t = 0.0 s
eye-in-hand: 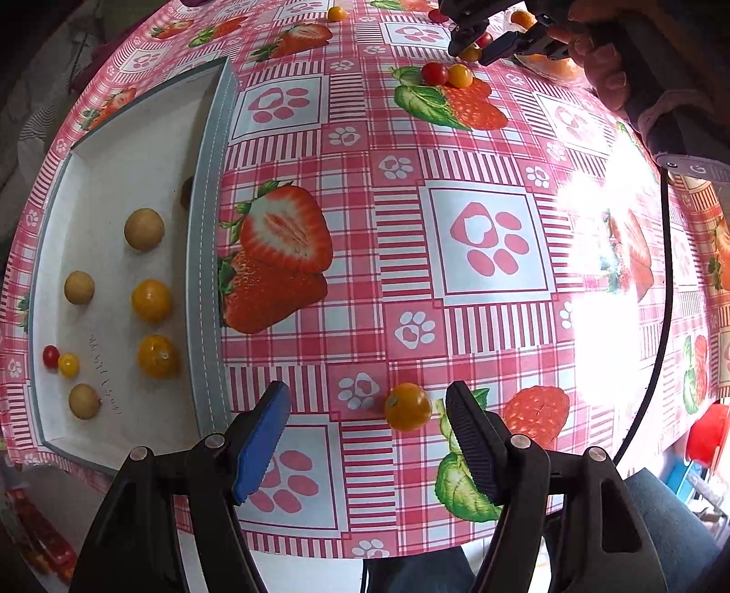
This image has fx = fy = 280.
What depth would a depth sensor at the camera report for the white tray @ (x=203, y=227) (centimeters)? 12.0 centimeters.
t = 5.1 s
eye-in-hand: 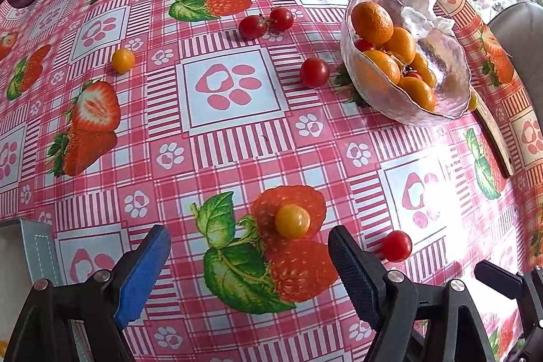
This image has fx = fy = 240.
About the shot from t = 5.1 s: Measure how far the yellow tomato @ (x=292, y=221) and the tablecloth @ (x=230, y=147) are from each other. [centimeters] It's about 6.3 centimeters.
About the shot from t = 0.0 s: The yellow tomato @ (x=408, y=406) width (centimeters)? I'd estimate 2.1 centimeters.
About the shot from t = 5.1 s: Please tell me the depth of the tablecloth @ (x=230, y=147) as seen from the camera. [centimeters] Maybe 15.7 centimeters.
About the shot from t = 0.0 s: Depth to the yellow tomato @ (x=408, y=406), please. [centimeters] It's roughly 11.4 centimeters from the lens.
